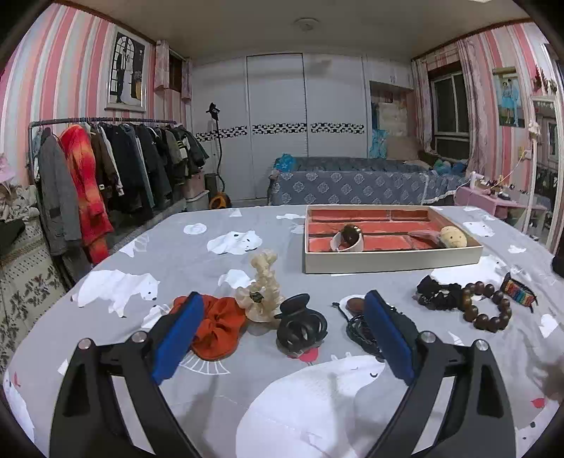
**quick q: the point at (224,158) under 5 m from the cam? Return a boolean.**
true

**Quick one: depth of the point at (300,63)?**
2.75 m

**From this vantage point, how far off is the point at (398,360)?**
0.06 m

